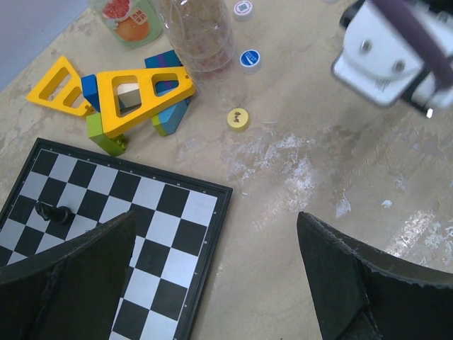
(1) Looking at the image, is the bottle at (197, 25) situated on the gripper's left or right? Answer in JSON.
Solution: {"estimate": "left"}
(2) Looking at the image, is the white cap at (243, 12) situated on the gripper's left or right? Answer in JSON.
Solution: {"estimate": "right"}
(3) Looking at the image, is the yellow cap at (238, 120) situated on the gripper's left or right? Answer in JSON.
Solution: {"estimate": "right"}
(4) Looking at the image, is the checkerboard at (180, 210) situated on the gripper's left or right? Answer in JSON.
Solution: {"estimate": "left"}
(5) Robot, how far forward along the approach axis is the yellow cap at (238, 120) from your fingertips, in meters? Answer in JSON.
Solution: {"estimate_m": 0.212}
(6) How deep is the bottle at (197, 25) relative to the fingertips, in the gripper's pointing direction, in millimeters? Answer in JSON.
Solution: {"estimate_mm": 171}
